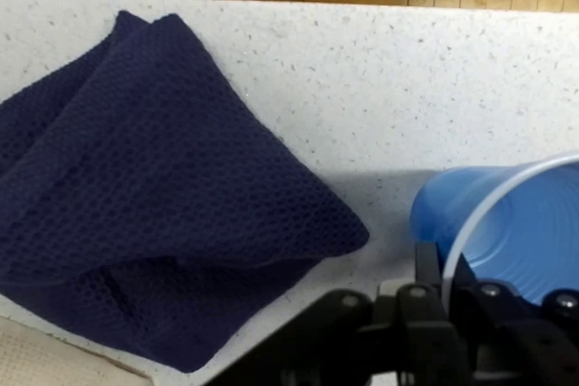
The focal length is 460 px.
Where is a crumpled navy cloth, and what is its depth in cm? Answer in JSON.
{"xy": [150, 164], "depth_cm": 22.4}
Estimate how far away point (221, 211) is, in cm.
23.3
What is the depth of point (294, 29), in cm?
26.3
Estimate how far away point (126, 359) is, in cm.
31.7
